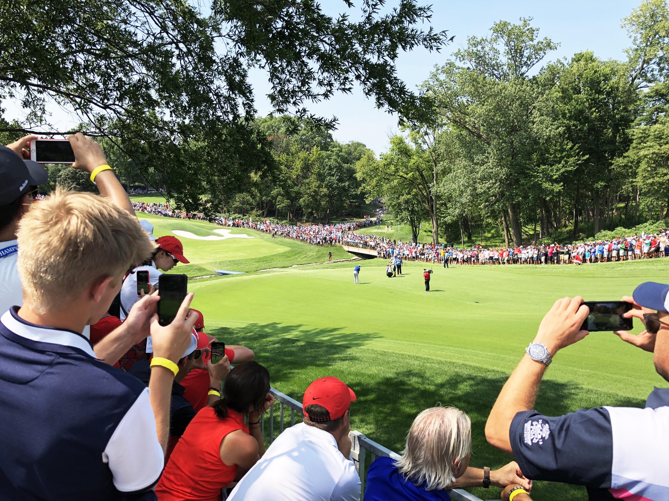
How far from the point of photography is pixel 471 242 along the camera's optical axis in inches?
2505

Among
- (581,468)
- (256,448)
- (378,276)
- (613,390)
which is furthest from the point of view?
(378,276)

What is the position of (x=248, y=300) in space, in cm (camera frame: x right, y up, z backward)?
(-375, -221, -1991)

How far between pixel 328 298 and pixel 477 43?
120ft

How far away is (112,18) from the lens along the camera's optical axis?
8.19 m

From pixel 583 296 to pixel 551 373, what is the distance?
1400 centimetres

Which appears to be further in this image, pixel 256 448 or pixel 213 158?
pixel 213 158

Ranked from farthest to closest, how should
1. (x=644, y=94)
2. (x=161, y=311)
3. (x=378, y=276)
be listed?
(x=644, y=94) → (x=378, y=276) → (x=161, y=311)

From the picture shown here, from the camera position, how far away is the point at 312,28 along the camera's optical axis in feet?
20.9

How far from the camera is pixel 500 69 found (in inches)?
1797

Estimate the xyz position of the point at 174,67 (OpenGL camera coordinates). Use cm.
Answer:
(-279, 318, -789)

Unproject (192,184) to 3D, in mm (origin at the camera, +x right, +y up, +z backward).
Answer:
(-2752, 1280, -8836)

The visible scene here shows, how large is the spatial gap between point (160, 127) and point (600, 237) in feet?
146

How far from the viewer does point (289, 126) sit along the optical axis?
7164mm

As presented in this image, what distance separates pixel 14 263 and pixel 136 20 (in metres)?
7.68

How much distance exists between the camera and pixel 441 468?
7.83 feet

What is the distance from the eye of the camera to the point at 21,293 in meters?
2.20

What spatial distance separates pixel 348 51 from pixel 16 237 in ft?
16.6

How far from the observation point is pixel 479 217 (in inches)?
2448

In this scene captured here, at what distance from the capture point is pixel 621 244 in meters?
30.7

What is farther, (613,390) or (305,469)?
(613,390)

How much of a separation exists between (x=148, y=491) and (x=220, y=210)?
839 centimetres

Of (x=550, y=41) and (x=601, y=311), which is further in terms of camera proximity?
(x=550, y=41)
